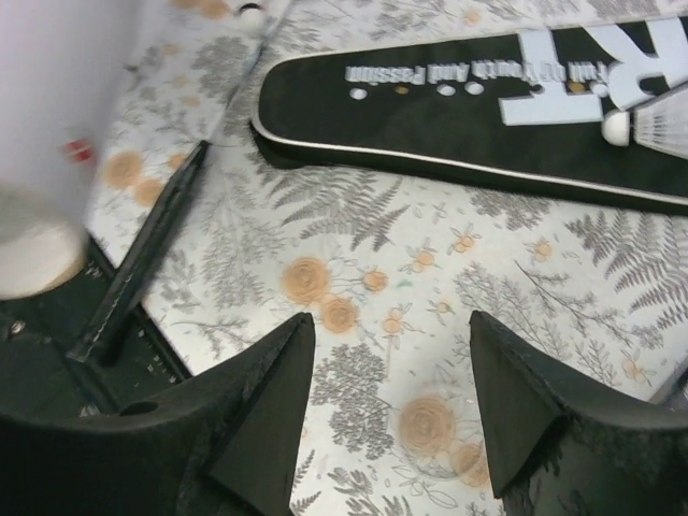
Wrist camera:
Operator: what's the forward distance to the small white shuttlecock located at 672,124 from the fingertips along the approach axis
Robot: 8.4 in
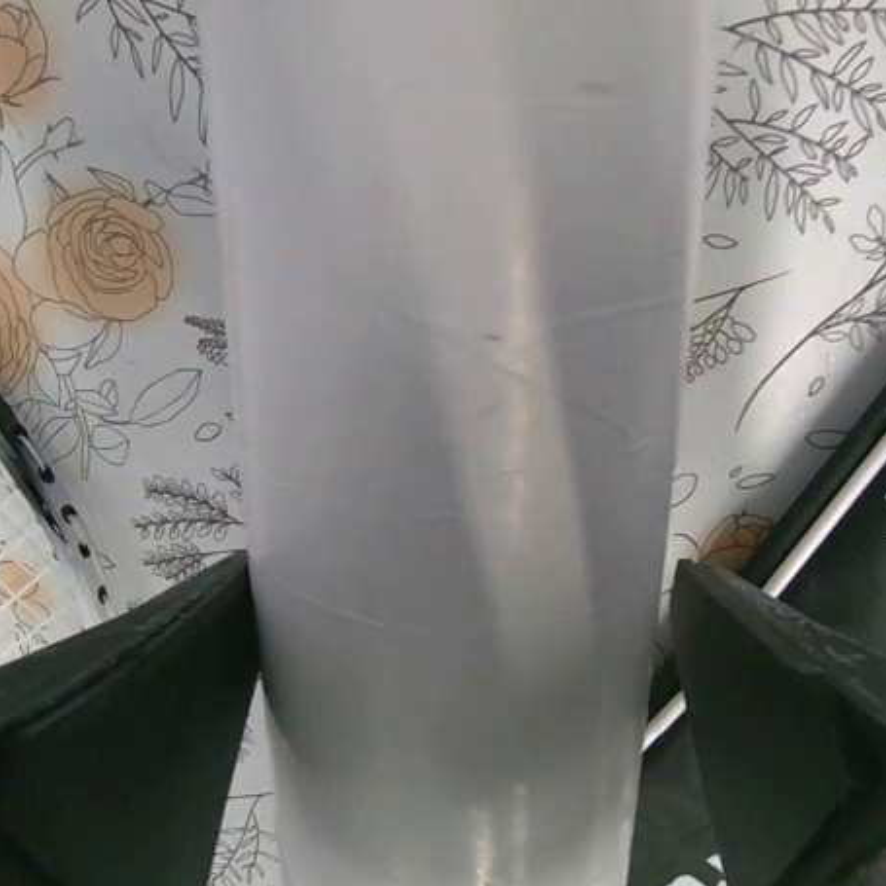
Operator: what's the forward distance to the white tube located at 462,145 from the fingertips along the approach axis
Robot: 0.3 in
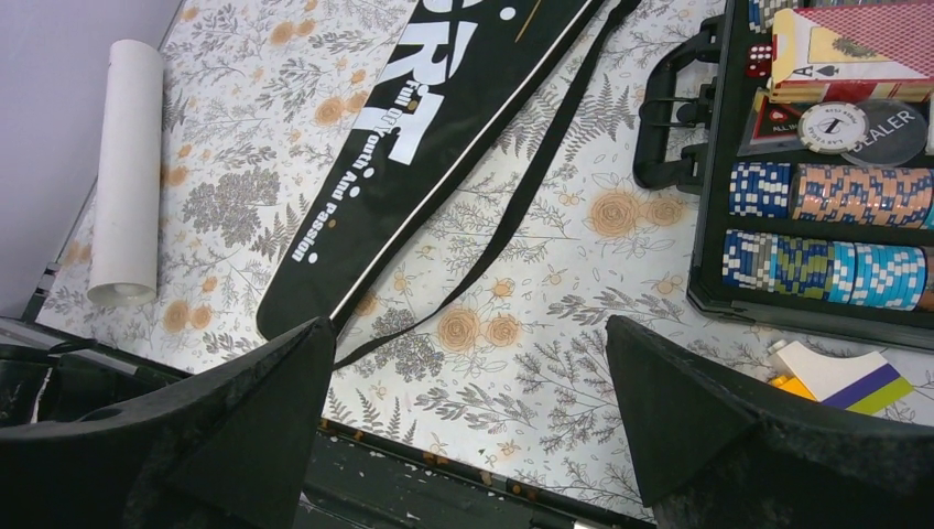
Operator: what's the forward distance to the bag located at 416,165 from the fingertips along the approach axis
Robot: 11.6 in
